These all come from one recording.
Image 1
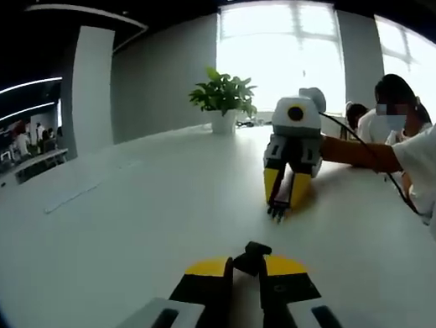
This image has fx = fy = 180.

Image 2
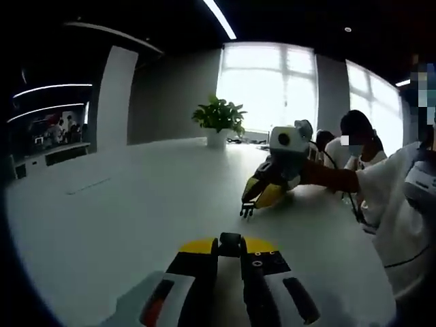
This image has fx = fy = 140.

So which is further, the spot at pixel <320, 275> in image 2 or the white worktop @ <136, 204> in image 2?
white worktop @ <136, 204> in image 2

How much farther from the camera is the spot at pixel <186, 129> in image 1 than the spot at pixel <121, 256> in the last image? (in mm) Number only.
1211

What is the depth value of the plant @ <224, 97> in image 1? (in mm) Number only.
872

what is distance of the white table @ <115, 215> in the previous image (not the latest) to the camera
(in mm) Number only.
200

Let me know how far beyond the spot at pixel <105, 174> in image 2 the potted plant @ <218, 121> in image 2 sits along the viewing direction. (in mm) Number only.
586

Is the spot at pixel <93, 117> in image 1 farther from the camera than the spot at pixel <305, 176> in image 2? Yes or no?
Yes

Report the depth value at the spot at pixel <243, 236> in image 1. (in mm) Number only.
157

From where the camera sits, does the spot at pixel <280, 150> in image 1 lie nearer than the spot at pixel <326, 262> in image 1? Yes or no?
No

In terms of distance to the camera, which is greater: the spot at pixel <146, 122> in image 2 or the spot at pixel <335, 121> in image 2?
spot at pixel <146, 122> in image 2

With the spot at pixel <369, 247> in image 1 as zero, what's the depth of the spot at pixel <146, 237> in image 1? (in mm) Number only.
54

